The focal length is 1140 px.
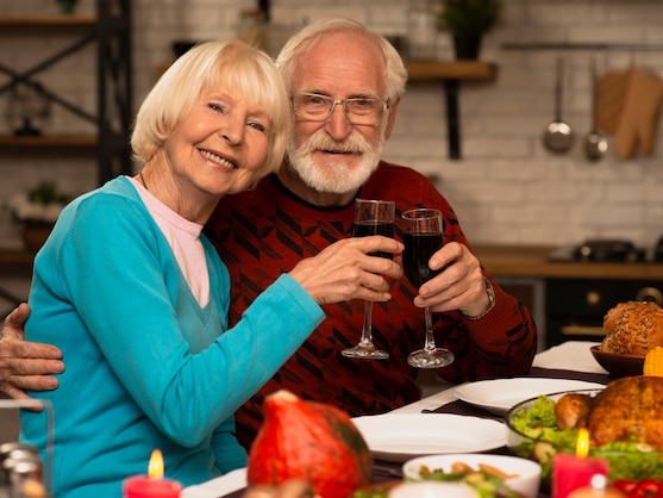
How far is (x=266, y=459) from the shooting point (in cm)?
127

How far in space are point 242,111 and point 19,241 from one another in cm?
353

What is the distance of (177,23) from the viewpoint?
17.3 ft

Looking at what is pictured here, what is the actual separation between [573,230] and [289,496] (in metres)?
4.01

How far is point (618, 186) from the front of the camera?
4.90 metres

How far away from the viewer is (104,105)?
15.9 feet

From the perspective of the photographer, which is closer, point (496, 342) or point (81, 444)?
point (81, 444)

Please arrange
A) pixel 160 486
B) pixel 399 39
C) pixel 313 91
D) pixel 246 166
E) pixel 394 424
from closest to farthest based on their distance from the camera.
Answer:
pixel 160 486, pixel 394 424, pixel 246 166, pixel 313 91, pixel 399 39

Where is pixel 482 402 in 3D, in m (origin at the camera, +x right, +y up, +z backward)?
(0.27, -0.27, -2.05)

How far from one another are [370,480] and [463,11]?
3.67 metres

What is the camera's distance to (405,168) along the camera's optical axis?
2779 mm

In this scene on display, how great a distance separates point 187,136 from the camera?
6.72 ft

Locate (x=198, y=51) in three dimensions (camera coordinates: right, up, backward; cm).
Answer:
(-24, 36, -206)

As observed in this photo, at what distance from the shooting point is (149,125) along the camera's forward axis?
2062 millimetres

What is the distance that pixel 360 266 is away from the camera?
197cm

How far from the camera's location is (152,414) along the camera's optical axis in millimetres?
1806

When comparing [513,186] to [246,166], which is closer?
[246,166]

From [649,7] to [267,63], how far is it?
3.15 metres

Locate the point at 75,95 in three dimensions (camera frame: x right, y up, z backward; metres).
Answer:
(-1.19, 0.71, -5.33)

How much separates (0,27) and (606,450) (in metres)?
4.56

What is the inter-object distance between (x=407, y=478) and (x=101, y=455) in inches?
29.2

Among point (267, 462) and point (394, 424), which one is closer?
point (267, 462)

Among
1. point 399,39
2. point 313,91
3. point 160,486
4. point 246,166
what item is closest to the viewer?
point 160,486
